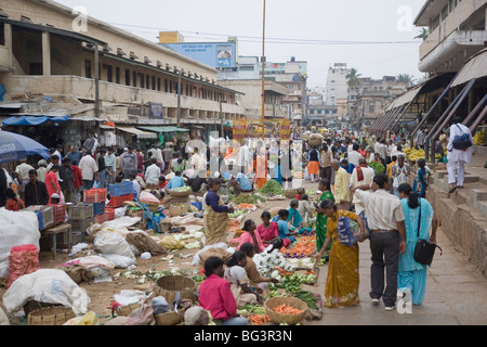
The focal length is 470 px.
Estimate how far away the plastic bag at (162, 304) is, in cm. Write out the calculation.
Opposite edges: (153, 312), (170, 308)
Physical size: about 21.7 cm
Size in the image = sqrt((170 - 153)^2 + (312 - 308)^2) = 17 px
Depth = focal length * physical size / size in the image = 470 * 21.7 / 17 = 599.9 cm
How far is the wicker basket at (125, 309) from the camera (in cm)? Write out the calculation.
Opposite edges: (116, 309), (138, 306)
Physical size: about 29.6 cm
Size in the image = sqrt((138 - 116)^2 + (309 - 306)^2) = 22 px
Depth = focal length * physical size / size in the image = 470 * 29.6 / 22 = 632.4 cm
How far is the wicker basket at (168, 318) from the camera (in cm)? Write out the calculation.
Opposite edges: (154, 319), (183, 317)
Physical size: about 33.5 cm
Size in the image = sqrt((183 - 154)^2 + (319 - 317)^2) = 29 px
Depth = focal length * physical size / size in the image = 470 * 33.5 / 29 = 542.9 cm
